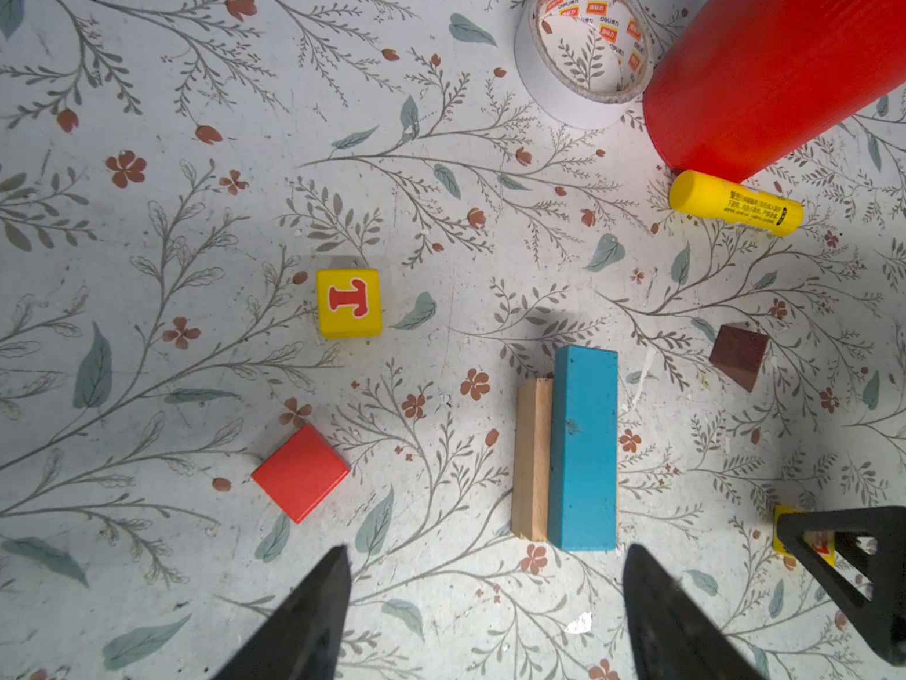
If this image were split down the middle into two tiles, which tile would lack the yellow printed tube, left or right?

Left

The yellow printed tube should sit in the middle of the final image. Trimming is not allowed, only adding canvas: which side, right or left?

Right

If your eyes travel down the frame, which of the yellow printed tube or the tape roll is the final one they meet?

The yellow printed tube

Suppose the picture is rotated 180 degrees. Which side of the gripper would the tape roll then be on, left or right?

Left

